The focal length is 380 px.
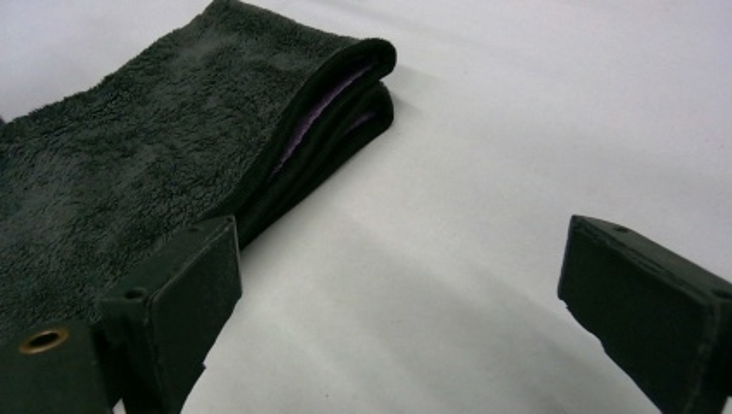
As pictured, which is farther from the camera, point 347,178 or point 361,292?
point 347,178

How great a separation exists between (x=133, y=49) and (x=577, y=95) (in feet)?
0.948

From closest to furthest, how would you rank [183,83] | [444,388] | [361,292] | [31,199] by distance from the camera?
[444,388] < [361,292] < [31,199] < [183,83]

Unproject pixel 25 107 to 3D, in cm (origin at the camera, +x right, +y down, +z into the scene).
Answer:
(-22.7, -6.6, 24.9)

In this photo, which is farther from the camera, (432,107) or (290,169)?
(432,107)

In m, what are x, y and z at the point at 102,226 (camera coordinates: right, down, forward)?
(-0.103, 0.008, 0.146)

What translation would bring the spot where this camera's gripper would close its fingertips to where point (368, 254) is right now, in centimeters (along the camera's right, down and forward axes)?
(-0.8, 1.2, 3.0)

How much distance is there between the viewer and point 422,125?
17.6 centimetres

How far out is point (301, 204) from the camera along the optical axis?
162mm

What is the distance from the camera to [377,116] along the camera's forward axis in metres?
0.176

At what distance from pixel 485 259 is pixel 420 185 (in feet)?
0.136

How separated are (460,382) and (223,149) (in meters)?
0.128

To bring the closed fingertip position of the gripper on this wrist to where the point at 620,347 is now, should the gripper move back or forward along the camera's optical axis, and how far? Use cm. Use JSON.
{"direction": "back", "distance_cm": 3.4}

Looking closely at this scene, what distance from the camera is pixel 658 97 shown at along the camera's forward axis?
16.0cm

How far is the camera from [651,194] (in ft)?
0.446

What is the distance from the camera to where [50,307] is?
0.393 ft

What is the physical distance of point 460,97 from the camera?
0.182 m

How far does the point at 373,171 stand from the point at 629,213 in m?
0.098

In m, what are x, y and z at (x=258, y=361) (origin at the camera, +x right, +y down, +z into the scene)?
(-0.037, 0.053, 0.127)

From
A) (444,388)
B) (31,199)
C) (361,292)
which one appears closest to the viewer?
(444,388)

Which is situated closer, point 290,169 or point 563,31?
point 290,169

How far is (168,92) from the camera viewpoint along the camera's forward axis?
0.631 feet

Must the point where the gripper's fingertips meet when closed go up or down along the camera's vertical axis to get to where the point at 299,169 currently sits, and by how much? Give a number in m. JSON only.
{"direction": "up", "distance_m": 0.022}

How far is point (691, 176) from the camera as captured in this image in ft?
0.450

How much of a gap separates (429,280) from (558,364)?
46 millimetres

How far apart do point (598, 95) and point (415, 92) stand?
0.272 feet

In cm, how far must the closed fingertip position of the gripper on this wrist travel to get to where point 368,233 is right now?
3.7
